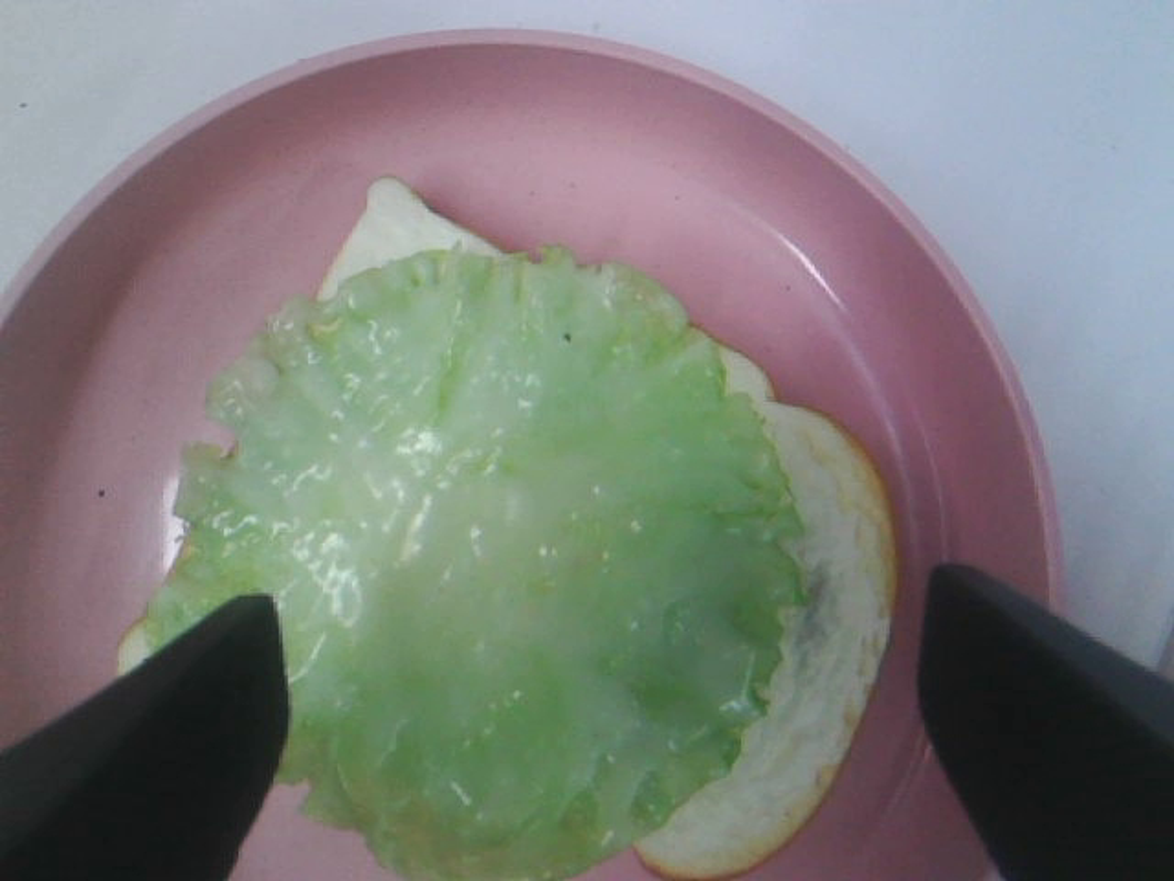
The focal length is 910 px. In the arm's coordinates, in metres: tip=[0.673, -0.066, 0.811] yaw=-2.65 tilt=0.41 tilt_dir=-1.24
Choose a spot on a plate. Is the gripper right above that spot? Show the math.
Plate: pixel (613, 151)
Going straight down, the gripper lands at: (563, 587)
Offset right in the picture ≈ 0.012 m
Offset up in the picture ≈ 0.091 m
Picture right, in the arm's axes = (cos(yaw), sin(yaw)) = (cos(-2.65), sin(-2.65)) = (-0.882, -0.472)
Picture up, in the arm's axes = (-sin(yaw), cos(yaw)) = (0.472, -0.882)
Move = offset right · picture right + offset up · picture up = 0.012 · (-0.882, -0.472) + 0.091 · (0.472, -0.882) = (0.032, -0.086) m
Target = tip + move = (0.673, -0.066) + (0.032, -0.086) = (0.705, -0.152) m
Distance to move = √(0.032² + (-0.086)²) = 0.092 m
Lined up (within 0.02 m)? 0.092 ≥ 0.02, so no
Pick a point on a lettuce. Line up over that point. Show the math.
Lettuce: pixel (503, 500)
Going straight down, the gripper lands at: (563, 587)
Offset right in the picture ≈ -0.012 m
Offset up in the picture ≈ 0.016 m
Picture right, in the arm's axes = (cos(yaw), sin(yaw)) = (cos(-2.65), sin(-2.65)) = (-0.882, -0.472)
Picture up, in the arm's axes = (-sin(yaw), cos(yaw)) = (0.472, -0.882)
Move = offset right · picture right + offset up · picture up = -0.012 · (-0.882, -0.472) + 0.016 · (0.472, -0.882) = (0.018, -0.008) m
Target = tip + move = (0.673, -0.066) + (0.018, -0.008) = (0.691, -0.074) m
Distance to move = √(0.018² + (-0.008)²) = 0.01970 m
Already lined up (within 0.02 m)? 0.01970 < 0.02, so yes
